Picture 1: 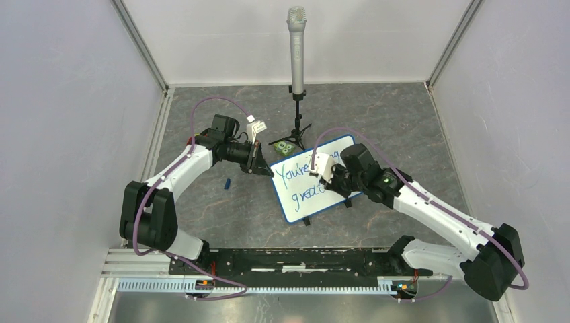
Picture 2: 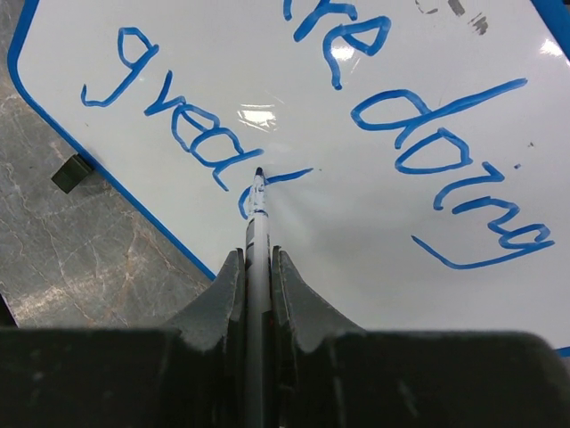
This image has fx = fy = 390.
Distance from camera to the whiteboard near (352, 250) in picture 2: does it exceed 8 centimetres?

Yep.

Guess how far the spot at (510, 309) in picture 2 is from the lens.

19.0 centimetres.

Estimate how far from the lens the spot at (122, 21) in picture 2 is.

16.6 centimetres.

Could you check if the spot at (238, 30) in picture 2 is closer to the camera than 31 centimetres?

Yep.

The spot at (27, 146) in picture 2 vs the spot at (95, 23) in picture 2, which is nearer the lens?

The spot at (95, 23) in picture 2.

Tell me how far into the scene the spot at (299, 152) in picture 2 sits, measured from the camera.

17.6 centimetres.

